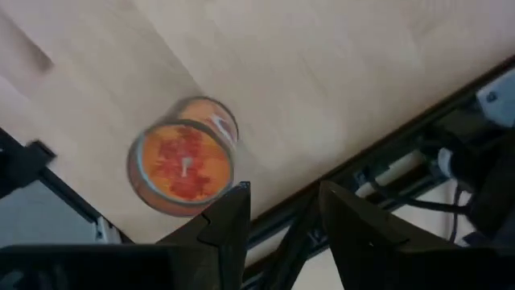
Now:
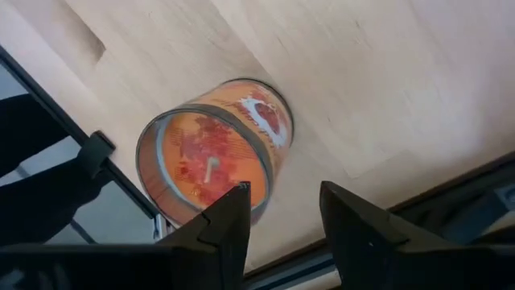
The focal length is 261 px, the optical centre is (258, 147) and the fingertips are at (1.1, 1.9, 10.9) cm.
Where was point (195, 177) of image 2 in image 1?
[170, 173]
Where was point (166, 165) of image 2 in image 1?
[143, 164]
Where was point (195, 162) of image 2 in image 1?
[171, 161]
